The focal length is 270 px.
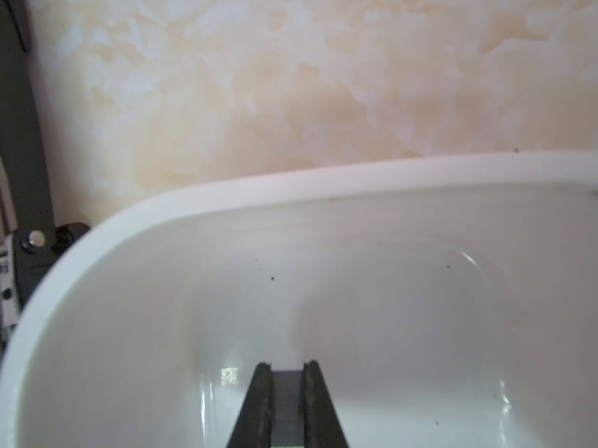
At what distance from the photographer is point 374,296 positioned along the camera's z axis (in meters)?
0.116

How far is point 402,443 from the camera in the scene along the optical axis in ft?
0.383

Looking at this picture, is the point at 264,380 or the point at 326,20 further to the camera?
the point at 326,20

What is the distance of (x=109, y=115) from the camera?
116 millimetres

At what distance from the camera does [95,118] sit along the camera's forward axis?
116 mm

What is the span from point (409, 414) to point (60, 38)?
0.717ft

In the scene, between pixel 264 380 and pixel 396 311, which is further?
pixel 396 311

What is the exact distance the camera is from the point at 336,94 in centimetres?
11.8

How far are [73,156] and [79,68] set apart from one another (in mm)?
37

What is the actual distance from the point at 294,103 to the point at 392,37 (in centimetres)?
5.0

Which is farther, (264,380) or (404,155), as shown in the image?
(404,155)

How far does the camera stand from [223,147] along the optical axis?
11.7 cm

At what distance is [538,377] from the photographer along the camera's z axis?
0.116m

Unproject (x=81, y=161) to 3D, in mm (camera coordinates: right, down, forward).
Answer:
(-98, -27, 116)

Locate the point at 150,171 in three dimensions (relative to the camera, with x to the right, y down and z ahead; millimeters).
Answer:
(-67, -22, 116)

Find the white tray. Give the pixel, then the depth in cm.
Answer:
(277, 184), 5.2 cm

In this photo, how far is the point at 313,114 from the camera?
11.8 centimetres

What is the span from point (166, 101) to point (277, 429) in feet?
0.414
